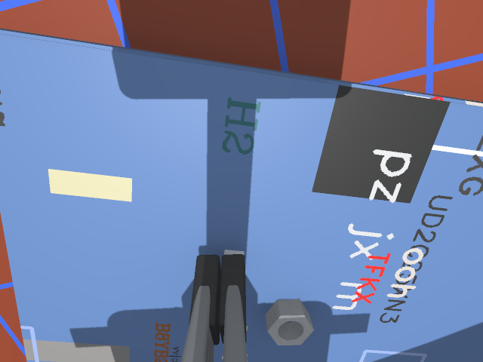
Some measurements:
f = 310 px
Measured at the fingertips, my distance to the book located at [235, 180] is 34 millimetres.
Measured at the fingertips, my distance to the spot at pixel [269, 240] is 20 millimetres.
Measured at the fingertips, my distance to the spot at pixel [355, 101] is 73 millimetres.
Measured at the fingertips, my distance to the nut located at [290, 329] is 43 millimetres.
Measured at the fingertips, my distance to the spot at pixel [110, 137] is 59 millimetres.
